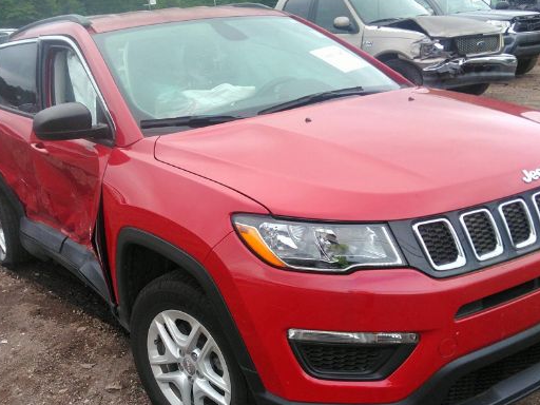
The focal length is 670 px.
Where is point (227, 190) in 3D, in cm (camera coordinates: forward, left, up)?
(233, 15, 4)

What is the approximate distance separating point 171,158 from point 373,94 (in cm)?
123

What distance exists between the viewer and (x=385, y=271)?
2.11 m

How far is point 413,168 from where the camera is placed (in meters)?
2.35

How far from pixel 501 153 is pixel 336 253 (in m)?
0.79

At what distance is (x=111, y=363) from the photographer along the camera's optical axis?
355 centimetres

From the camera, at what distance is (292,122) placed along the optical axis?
2880 millimetres

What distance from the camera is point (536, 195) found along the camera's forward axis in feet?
7.85

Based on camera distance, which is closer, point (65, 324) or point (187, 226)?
point (187, 226)

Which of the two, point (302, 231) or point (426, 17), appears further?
point (426, 17)

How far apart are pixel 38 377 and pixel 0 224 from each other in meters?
1.64

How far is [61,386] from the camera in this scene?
3345 mm

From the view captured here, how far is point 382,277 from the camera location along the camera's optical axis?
2.10 meters

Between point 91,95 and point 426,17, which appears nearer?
point 91,95

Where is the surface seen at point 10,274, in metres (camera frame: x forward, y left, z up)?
(4.95, 1.99, -0.55)

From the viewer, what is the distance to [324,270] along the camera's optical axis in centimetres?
213

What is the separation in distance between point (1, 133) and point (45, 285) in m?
1.15

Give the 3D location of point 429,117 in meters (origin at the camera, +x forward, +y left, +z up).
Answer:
(2.92, -0.67, 0.36)

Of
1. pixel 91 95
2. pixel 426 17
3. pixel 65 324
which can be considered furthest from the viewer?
pixel 426 17

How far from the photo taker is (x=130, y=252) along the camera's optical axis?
9.35ft

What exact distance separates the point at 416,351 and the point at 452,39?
27.9 ft

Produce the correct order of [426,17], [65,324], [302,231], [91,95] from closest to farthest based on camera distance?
[302,231] → [91,95] → [65,324] → [426,17]

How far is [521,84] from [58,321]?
10.7m
